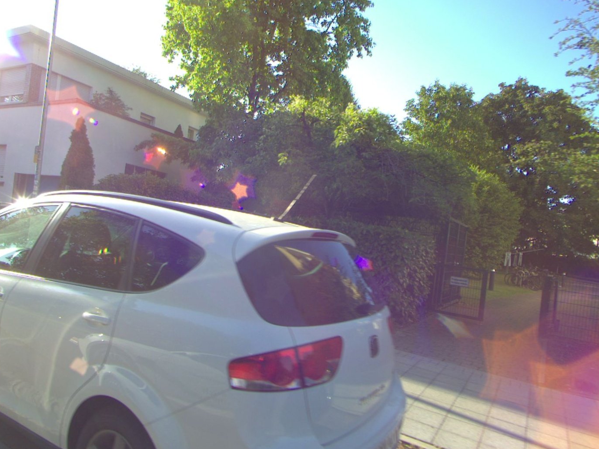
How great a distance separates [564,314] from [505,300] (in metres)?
2.57

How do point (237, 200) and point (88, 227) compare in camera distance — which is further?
point (237, 200)

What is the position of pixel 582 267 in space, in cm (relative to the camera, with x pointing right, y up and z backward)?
(2999, -436, -4690)

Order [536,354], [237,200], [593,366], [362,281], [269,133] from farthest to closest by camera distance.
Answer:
[237,200], [269,133], [536,354], [593,366], [362,281]

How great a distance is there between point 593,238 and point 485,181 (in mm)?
16212

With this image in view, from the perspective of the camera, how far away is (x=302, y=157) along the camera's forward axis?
7691mm

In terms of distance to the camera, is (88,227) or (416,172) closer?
(88,227)

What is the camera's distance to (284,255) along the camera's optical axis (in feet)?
6.38

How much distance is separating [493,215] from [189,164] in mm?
16189

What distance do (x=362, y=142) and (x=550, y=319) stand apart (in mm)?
4875

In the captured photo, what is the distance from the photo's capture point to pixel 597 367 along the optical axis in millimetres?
6203

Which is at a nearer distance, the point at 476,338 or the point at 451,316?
the point at 476,338

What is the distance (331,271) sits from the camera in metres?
2.15

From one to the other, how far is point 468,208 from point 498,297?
625 cm

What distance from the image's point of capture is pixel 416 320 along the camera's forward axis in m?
8.15

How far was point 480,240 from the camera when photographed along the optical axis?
23113mm

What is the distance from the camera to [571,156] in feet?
20.3

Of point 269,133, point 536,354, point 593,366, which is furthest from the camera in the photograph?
point 269,133

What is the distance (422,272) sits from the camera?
821 centimetres

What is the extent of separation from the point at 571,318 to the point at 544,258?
41.8m

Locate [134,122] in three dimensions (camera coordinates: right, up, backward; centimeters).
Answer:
(-660, 393, -1696)

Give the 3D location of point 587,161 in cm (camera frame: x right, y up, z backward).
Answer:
(386, 81, -597)

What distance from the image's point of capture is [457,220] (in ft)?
34.1
